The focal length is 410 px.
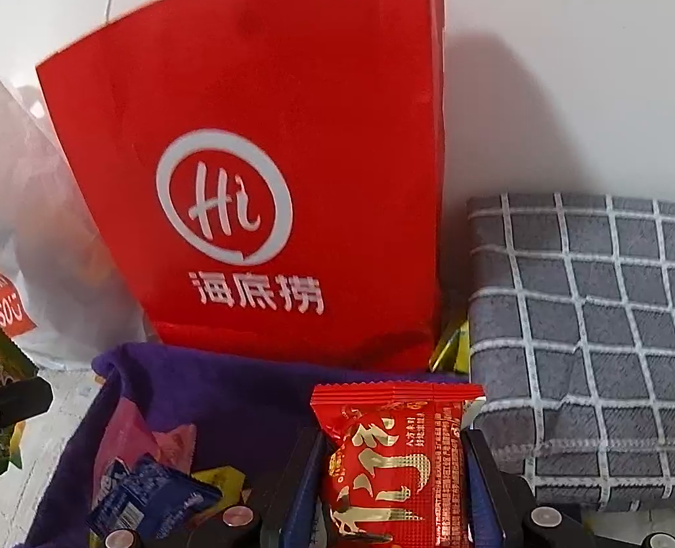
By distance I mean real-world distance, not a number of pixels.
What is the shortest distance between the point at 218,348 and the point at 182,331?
0.04 m

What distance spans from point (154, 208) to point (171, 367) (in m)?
0.13

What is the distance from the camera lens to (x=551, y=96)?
25.0 centimetres

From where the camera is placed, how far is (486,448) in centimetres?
9.2

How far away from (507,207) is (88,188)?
0.30m

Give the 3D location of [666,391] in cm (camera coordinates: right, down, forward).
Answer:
(20.0, 6.5, 17.9)

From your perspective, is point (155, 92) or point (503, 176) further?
point (503, 176)

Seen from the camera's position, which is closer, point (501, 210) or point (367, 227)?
point (367, 227)

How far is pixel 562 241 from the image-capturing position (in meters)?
0.27

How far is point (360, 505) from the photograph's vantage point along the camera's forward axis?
88 millimetres

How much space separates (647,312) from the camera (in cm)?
22.2

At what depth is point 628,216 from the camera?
0.26 meters

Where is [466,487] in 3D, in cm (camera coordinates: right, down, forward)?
(3.2, 5.4, 8.8)

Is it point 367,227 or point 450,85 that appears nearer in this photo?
point 367,227

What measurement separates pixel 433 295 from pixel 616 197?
185 millimetres

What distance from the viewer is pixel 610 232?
256 millimetres

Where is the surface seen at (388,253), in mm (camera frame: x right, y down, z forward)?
(27, -11, 212)

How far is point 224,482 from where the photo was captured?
0.710ft

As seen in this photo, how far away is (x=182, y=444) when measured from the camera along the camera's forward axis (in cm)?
25.7

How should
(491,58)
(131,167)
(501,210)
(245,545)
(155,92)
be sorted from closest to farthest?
(245,545)
(155,92)
(131,167)
(491,58)
(501,210)

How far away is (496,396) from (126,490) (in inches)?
8.07

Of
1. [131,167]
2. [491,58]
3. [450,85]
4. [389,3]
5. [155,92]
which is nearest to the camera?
[389,3]

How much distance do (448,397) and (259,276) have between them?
6.19 inches
